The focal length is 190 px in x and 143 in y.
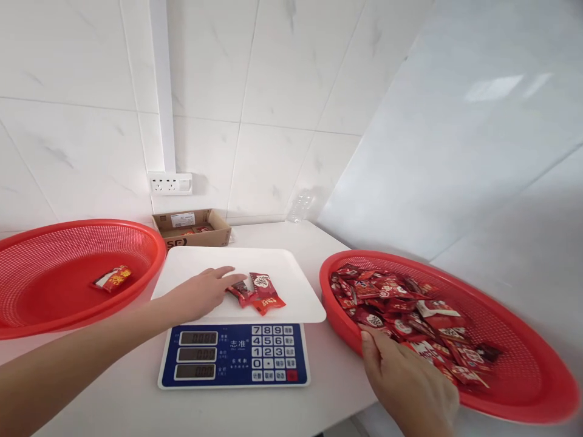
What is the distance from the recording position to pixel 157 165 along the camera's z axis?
42.8cm

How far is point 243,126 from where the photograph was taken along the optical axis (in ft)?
1.665

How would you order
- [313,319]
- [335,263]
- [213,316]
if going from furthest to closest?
1. [335,263]
2. [313,319]
3. [213,316]

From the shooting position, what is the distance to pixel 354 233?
2.709ft

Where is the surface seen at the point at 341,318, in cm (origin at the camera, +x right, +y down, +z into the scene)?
(7.7, 22.5, 36.3)

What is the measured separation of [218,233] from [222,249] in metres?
0.090

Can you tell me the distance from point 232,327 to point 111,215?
1.703 ft

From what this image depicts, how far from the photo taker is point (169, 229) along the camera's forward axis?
56.2cm

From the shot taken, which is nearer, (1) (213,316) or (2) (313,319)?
(1) (213,316)

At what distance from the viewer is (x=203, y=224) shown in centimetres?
63.4

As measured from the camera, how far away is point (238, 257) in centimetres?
44.2

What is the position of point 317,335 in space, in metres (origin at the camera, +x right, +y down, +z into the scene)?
(0.046, 0.310, 0.413)

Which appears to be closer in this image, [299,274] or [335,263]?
[299,274]

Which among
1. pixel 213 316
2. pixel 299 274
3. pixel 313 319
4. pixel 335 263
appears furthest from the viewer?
pixel 335 263

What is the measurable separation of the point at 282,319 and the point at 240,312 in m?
0.073

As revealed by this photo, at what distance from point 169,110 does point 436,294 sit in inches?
32.61

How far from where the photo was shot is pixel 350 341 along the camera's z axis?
0.370 metres

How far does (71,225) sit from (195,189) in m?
0.348

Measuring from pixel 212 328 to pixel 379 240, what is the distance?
2.061 ft

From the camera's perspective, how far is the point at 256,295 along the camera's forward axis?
346mm

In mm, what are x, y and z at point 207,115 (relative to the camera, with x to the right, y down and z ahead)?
(-204, -338, 435)

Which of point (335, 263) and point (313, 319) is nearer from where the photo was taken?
point (313, 319)

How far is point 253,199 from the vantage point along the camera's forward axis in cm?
69.1
